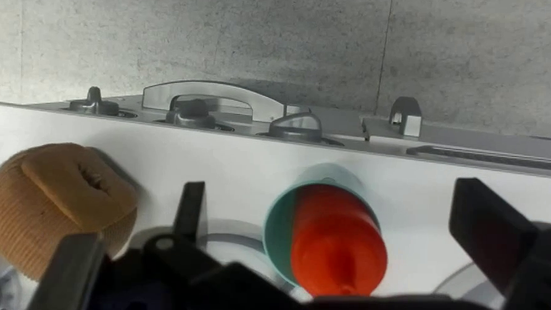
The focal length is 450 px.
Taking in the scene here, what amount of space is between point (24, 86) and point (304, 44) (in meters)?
0.50

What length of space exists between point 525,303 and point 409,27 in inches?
24.26

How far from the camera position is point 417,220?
0.25 meters

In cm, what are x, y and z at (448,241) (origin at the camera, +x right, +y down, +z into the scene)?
(9.2, 4.6, 24.9)

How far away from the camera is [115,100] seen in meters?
0.37

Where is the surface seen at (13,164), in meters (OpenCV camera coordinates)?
(-0.133, 0.005, 0.224)

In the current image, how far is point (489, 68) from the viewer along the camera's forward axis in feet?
2.10

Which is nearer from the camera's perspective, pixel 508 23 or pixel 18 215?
pixel 18 215

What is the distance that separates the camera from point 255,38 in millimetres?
692

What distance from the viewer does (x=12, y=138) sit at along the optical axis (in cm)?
28.9

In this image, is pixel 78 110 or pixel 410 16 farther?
pixel 410 16

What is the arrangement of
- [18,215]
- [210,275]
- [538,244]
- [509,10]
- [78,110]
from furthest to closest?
1. [509,10]
2. [78,110]
3. [18,215]
4. [538,244]
5. [210,275]

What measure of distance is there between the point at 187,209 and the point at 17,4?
0.81 meters

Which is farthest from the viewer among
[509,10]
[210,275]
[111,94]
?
[111,94]

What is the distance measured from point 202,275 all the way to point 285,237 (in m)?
0.10

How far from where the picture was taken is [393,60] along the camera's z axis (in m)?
0.66

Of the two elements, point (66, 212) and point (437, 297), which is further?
point (66, 212)

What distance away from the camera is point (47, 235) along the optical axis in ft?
0.70

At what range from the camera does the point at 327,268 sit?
156 mm

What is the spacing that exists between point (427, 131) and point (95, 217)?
0.28m

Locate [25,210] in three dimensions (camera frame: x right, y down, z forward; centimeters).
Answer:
(-12.2, 2.7, 21.5)

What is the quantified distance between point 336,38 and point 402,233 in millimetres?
469

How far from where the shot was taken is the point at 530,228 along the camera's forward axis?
0.13m
